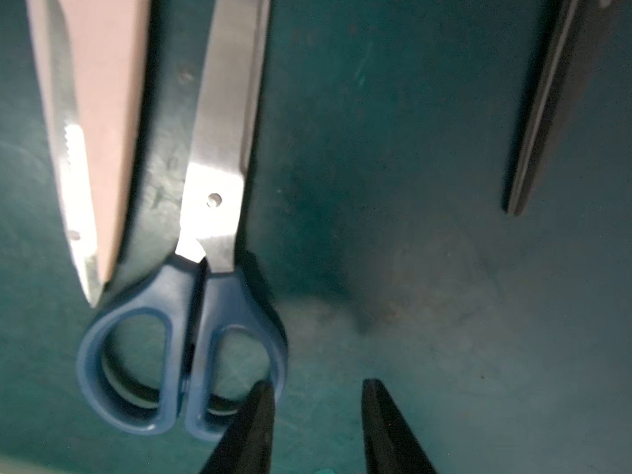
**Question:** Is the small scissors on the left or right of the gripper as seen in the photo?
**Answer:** left

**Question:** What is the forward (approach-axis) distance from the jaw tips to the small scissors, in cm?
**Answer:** 1.2 cm

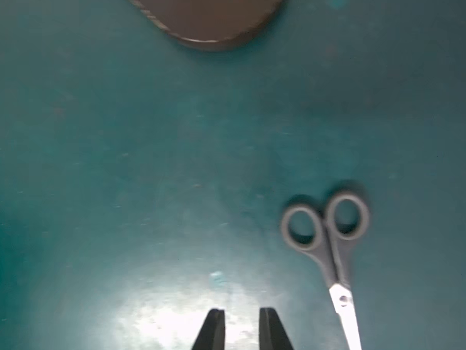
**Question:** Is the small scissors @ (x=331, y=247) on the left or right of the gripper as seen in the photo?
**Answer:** right

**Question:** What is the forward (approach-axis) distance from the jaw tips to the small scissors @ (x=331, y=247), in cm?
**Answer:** 9.2 cm

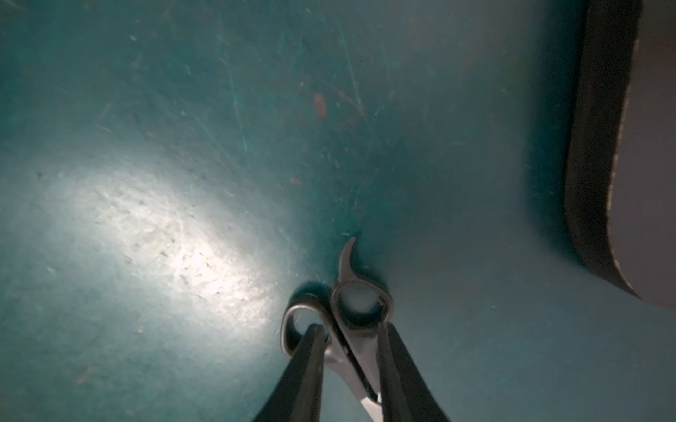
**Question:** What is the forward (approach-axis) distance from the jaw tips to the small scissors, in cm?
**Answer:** 1.0 cm

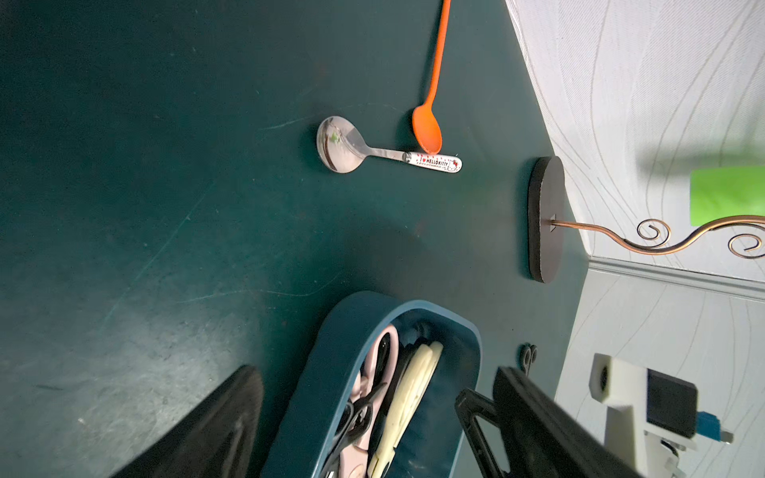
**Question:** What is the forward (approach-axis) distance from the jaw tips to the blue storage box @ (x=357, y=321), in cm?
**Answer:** 6.9 cm

